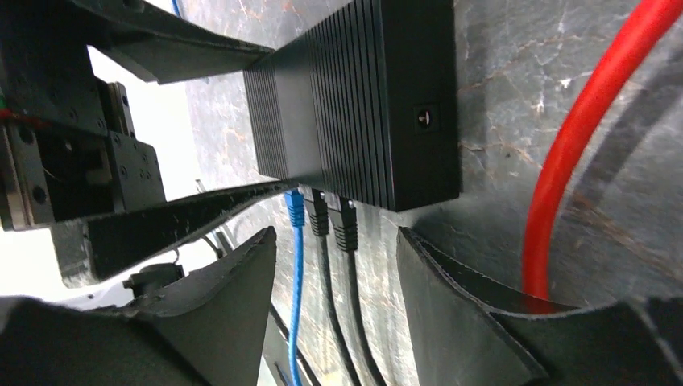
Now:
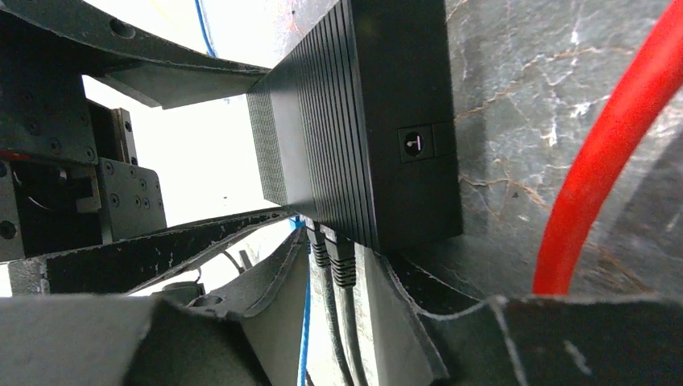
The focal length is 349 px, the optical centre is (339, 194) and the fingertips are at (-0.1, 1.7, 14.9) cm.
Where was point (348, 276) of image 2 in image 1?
[351, 241]
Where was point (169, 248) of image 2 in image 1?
[185, 216]
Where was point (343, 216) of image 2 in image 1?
[356, 183]
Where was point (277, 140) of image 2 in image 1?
[280, 116]
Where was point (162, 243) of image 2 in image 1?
[179, 211]
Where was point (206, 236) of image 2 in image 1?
[217, 205]
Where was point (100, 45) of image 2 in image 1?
[113, 17]
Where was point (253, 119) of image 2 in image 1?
[250, 96]
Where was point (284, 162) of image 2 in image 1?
[287, 137]
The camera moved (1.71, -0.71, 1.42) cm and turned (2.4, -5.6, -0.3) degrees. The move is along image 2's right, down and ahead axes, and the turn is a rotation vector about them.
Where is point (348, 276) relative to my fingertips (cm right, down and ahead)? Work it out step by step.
Match in image 1: (351, 241)
Lens distortion: small
With the camera's turn undone = (351, 241) rotated by (-2.4, 5.6, 0.3) degrees = (385, 257)
Shift in x = 385 − 348 = 37 px
Pixels from centre = 385 − 339 = 46 px
Depth = (focal length × move right − pixels from centre × move ahead) ÷ shift = (349 × 1.71 − 46 × 1.42) ÷ 37 = (596.79 − 65.32) ÷ 37 = 531.47 ÷ 37 = 14.4 cm
Right of the camera = (x − centre x) × depth ÷ focal length = (348 − 339) × 14.4 ÷ 349 = 0.4 cm
Down from the camera = (y − centre y) × depth ÷ focal length = (276 − 194) × 14.4 ÷ 349 = 3.4 cm
Offset = (right, down, depth) − fingertips = (0.4, 3.4, 14.4) − (-0.1, 1.7, 14.9) = (0.5, 1.7, -0.5) cm
Would the fingertips close on that exact spot? yes
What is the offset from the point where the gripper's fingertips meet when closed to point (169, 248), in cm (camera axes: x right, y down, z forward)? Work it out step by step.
Match in image 1: (185, 216)
Lens distortion: small
With the camera's turn undone = (185, 216) rotated by (-2.4, 5.6, 0.3) degrees = (224, 229)
Shift in x = 224 − 169 = 55 px
Pixels from centre = 224 − 339 = -115 px
Depth = (focal length × move right − pixels from centre × move ahead) ÷ shift = (349 × 1.71 − (-115) × 1.42) ÷ 55 = (596.79 − (-163.3)) ÷ 55 = 760.09 ÷ 55 = 13.8 cm
Right of the camera = (x − centre x) × depth ÷ focal length = (169 − 339) × 13.8 ÷ 349 = -6.7 cm
Down from the camera = (y − centre y) × depth ÷ focal length = (248 − 194) × 13.8 ÷ 349 = 2.1 cm
Offset = (right, down, depth) − fingertips = (-6.7, 2.1, 13.8) − (-0.1, 1.7, 14.9) = (-6.6, 0.4, -1.1) cm
Would the fingertips close on that exact spot? no
